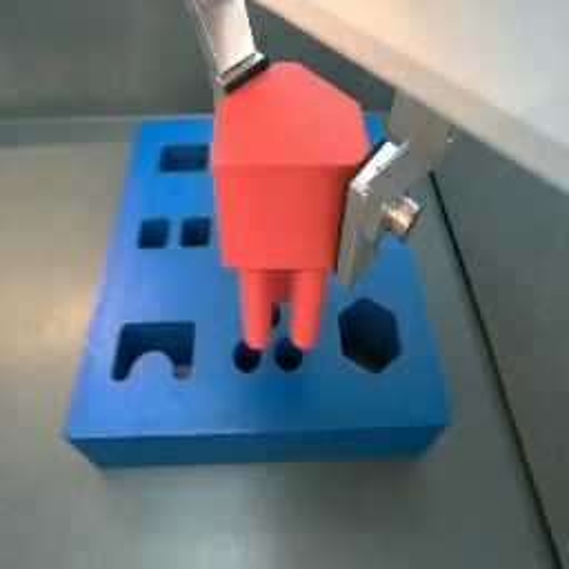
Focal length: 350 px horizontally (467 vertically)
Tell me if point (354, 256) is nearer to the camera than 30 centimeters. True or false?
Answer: True
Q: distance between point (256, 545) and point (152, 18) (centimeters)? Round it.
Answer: Straight line: 38 centimeters.
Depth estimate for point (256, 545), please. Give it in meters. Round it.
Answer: 0.22 meters or so.
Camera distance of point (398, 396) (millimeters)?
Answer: I'd estimate 209 millimeters.
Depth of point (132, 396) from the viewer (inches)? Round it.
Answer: 8 inches or so.
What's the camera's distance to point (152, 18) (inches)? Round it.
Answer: 14 inches or so.
